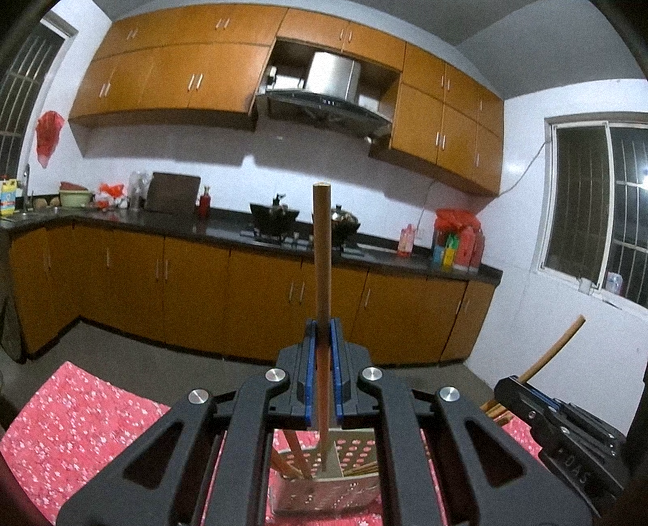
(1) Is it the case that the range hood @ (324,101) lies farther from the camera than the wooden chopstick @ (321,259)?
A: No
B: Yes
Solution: B
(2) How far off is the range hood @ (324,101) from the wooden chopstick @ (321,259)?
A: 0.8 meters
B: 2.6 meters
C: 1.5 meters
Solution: C
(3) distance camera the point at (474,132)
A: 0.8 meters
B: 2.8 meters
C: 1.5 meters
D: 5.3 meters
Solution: C
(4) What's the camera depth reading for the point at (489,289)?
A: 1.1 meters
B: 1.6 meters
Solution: B
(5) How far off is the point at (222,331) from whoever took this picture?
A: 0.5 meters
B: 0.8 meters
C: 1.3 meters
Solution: C
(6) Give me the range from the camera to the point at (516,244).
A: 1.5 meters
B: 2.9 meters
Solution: A
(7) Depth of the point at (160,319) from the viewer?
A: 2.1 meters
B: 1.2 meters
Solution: B
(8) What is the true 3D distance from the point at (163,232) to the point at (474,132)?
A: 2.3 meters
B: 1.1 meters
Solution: A
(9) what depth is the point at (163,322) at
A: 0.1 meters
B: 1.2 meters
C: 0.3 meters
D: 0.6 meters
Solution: B
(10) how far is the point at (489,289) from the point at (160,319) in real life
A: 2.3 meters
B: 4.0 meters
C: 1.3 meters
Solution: A
